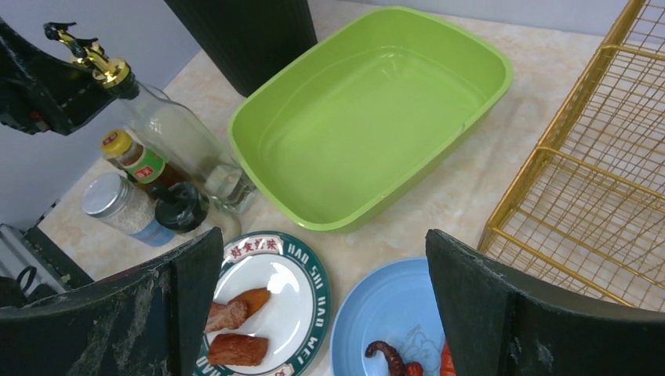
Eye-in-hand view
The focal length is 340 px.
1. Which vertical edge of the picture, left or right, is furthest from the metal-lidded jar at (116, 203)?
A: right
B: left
A
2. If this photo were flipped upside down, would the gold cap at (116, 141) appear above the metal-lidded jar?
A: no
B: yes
A
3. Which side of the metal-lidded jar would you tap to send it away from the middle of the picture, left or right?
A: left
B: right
B
